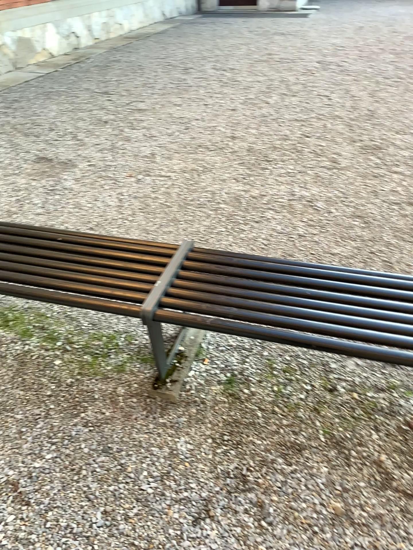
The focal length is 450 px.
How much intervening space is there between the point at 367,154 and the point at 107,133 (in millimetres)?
2732

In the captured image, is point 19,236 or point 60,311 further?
point 60,311

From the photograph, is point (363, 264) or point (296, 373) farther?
point (363, 264)

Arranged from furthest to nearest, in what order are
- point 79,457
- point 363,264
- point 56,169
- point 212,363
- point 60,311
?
point 56,169
point 363,264
point 60,311
point 212,363
point 79,457

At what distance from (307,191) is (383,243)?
88cm

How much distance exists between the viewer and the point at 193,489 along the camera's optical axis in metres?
1.60

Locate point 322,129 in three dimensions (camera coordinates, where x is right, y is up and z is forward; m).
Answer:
(1.29, 1.54, 4.99)

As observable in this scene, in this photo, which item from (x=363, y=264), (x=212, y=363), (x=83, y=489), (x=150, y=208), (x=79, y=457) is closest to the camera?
(x=83, y=489)

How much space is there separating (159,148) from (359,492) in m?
3.73

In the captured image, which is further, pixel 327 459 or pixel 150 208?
pixel 150 208

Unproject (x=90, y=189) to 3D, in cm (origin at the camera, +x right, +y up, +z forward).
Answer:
(-96, 67, 378)

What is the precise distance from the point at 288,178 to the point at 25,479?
3002 millimetres

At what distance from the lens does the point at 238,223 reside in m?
3.21

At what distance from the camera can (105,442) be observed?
1759 millimetres

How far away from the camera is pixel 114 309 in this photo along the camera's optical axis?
169cm

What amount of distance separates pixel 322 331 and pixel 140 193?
246cm

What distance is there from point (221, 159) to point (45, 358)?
2729mm

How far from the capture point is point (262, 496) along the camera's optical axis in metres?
1.56

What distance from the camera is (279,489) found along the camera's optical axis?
158cm

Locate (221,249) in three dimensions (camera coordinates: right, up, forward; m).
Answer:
(0.10, 0.13, 2.93)

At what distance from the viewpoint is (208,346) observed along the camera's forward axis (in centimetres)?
218

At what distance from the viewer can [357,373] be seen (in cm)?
200

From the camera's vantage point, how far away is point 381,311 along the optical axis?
1647 mm
